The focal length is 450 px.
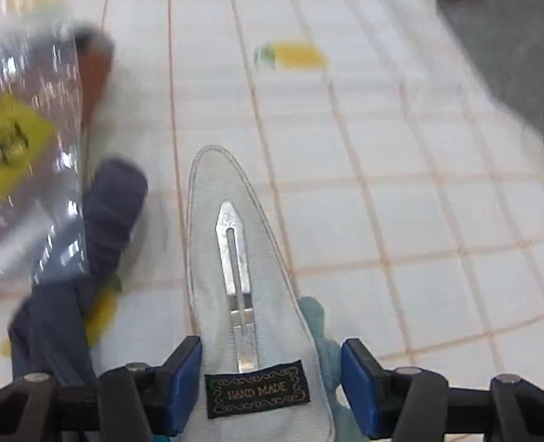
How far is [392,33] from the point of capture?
0.340 metres

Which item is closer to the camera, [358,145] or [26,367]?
[26,367]

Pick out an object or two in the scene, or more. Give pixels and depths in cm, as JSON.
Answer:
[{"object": "felt hair clip", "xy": [247, 310], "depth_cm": 14.3}]

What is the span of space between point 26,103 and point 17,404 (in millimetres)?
163

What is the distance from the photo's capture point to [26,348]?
0.172m

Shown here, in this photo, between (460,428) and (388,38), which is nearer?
(460,428)

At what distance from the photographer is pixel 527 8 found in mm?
1401

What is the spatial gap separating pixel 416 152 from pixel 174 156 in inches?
5.72

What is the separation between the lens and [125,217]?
7.86 inches

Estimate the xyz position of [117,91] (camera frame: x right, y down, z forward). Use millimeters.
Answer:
(-92, -77, 256)

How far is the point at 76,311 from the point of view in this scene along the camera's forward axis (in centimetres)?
18.2

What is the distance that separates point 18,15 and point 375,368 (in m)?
0.334

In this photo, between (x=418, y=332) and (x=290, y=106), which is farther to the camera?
(x=290, y=106)

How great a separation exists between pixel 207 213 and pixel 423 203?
0.145 m

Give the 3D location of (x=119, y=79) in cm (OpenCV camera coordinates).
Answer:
(-9.2, -8.7, 26.1)

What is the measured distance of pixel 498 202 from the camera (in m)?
0.269

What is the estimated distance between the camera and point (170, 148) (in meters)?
0.245

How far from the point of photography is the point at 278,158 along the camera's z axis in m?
0.254
